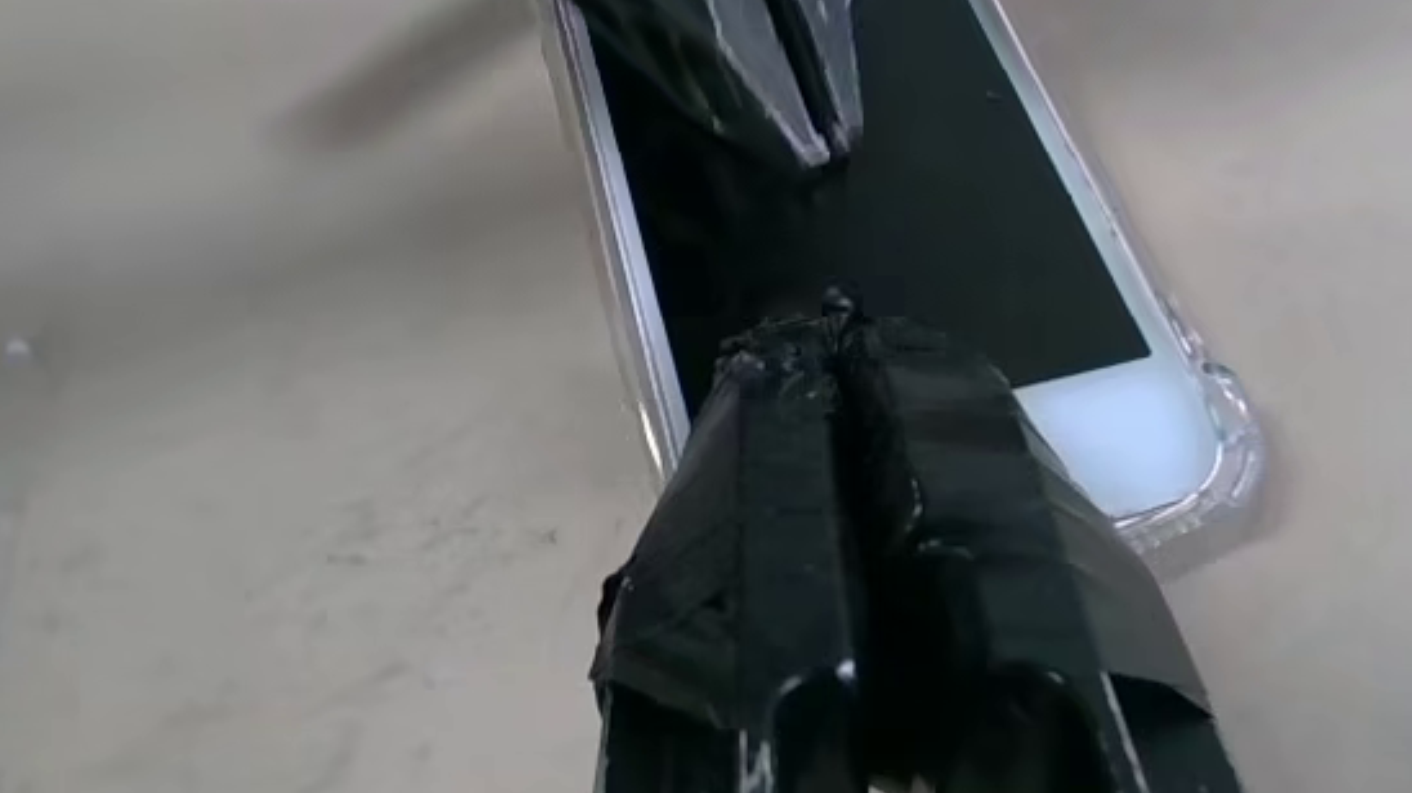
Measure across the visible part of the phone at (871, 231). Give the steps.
Physical span ≈ 6.2 cm
Edge pixels: (627, 375), (1060, 120)
Apparent span = √((1060 − 627)² + (375 − 120)²) = 503 px
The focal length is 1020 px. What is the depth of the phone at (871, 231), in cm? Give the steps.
Distance = focal length × physical span ÷ apparent span = 1020 × 6.2 ÷ 503 = 12.6 cm
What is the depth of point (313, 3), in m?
0.156
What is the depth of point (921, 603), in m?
0.061
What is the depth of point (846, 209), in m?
0.122
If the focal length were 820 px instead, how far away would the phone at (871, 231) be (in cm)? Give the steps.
Distance = focal length × physical span ÷ apparent span = 820 × 6.2 ÷ 503 = 10.1 cm
